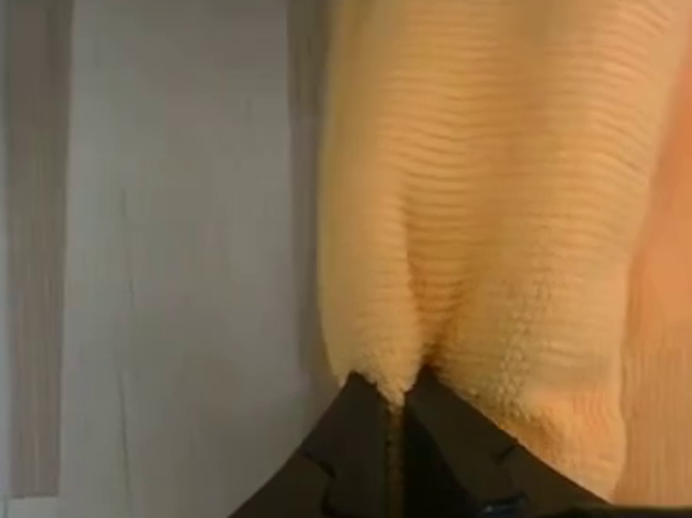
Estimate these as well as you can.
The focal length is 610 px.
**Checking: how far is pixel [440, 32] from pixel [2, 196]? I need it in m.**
0.080

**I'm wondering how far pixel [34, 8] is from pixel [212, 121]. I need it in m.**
0.039

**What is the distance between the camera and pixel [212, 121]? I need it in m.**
0.110

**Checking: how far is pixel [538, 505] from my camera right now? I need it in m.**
0.061

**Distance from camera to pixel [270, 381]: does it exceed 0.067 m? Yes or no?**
yes

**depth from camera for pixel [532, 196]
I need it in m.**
0.097

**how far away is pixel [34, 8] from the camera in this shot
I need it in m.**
0.112

